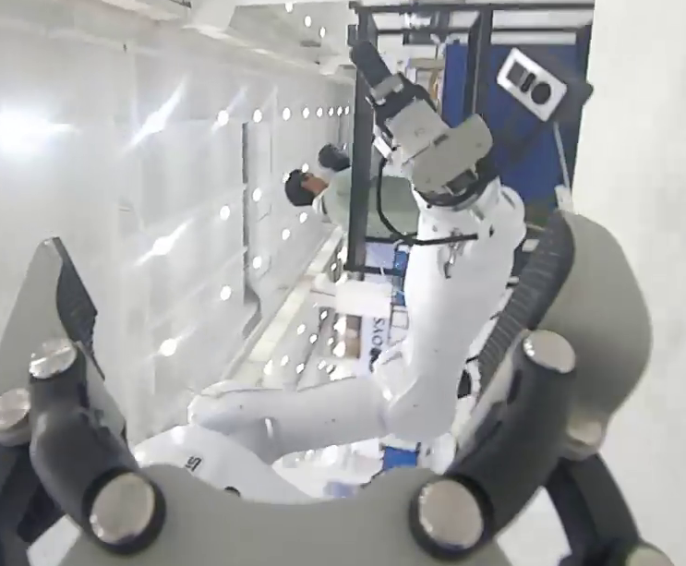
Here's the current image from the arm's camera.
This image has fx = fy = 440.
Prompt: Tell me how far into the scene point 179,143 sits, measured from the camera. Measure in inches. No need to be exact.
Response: 211 inches

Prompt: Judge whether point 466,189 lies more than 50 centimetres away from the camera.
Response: nope

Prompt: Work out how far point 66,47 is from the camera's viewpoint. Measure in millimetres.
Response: 3907 millimetres

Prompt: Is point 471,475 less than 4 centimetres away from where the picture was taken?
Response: nope

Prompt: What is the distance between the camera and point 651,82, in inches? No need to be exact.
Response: 20 inches

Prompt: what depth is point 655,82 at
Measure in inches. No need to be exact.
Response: 19 inches

